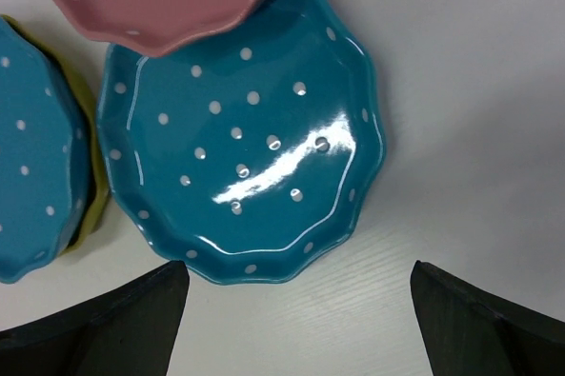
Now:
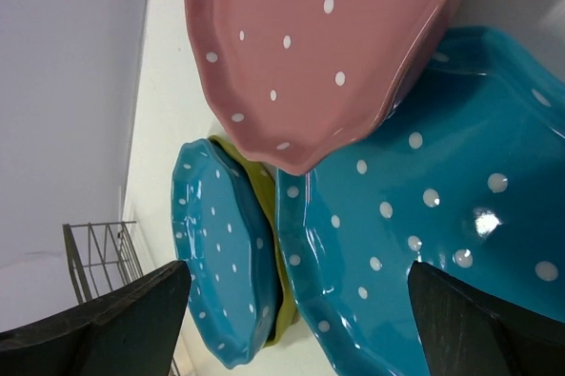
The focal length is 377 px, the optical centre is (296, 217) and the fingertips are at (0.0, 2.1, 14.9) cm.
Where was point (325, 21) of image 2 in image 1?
out of view
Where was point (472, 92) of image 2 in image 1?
[290, 26]
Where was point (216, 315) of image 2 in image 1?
out of view
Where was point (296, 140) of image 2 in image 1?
[146, 30]
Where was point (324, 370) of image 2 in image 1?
[129, 269]
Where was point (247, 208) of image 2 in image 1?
[65, 100]
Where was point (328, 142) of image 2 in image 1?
[184, 35]
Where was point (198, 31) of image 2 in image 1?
out of view
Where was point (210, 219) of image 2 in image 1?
out of view
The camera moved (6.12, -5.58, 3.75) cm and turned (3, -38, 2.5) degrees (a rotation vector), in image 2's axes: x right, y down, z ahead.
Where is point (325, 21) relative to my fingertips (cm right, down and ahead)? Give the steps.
Same point in image 1: out of view, so can't triangulate
Estimated depth ≈ 16.2 cm
Right of the camera = (x - centre x) * depth / focal length = (325 - 296) * 16.2 / 377 = 1.2 cm
Down from the camera = (y - centre y) * depth / focal length = (21 - 217) * 16.2 / 377 = -8.4 cm
Offset = (right, down, depth) - fingertips = (1.2, -8.4, 16.2) - (0.0, 2.1, 14.9) = (1.2, -10.5, 1.3) cm
Between the fingers? no
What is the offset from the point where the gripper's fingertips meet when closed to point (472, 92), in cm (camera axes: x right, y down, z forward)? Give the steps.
Same point in image 1: (290, 26)
Lens distortion: small
Without the rotation = (290, 26) rotated by (-3, 38, -2.5) degrees = (565, 3)
Parallax in x = 565 - 472 = 93 px
Pixels from centre = 565 - 296 = 269 px
Depth = (focal length * move right - pixels from centre * move ahead) / parallax = (377 * 6.12 - 269 * 3.75) / 93 = (2307.24 - 1008.75) / 93 = 1298.49 / 93 = 14.0 cm
Right of the camera = (x - centre x) * depth / focal length = (472 - 296) * 14.0 / 377 = 6.5 cm
Down from the camera = (y - centre y) * depth / focal length = (92 - 217) * 14.0 / 377 = -4.6 cm
Offset = (right, down, depth) - fingertips = (6.5, -4.6, 14.0) - (0.0, 2.1, 14.9) = (6.5, -6.7, -0.9) cm
Between the fingers? no
